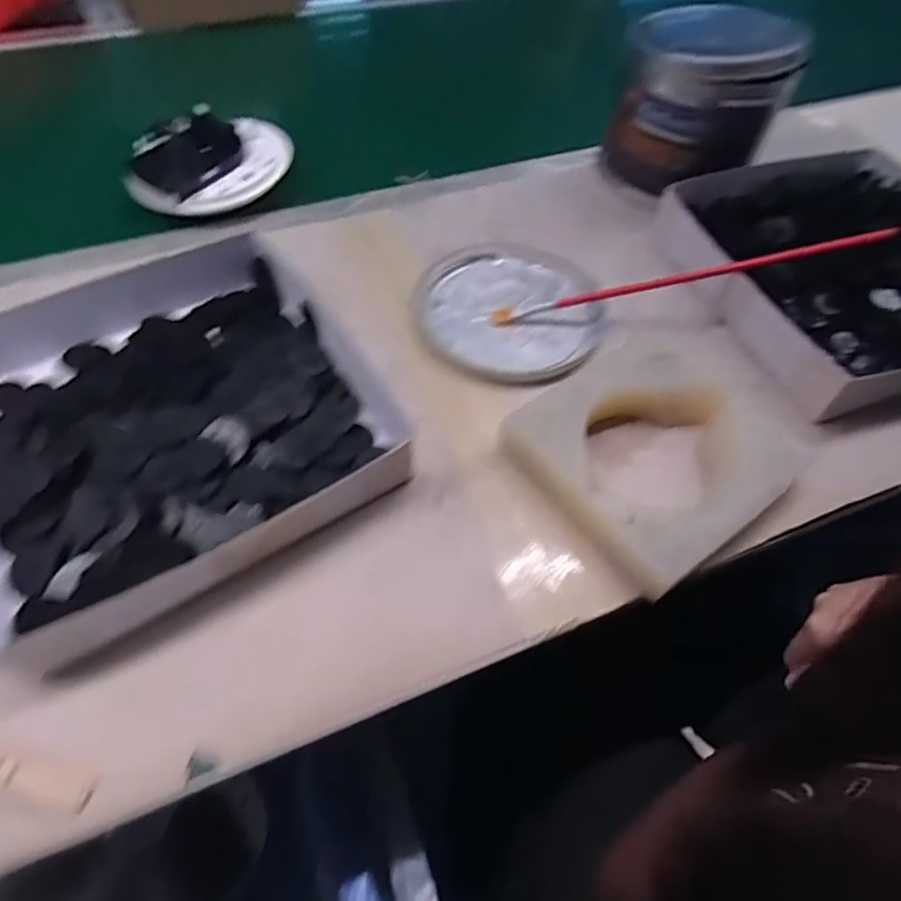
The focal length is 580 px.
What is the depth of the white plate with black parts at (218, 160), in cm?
46.2
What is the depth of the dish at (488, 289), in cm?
40.4
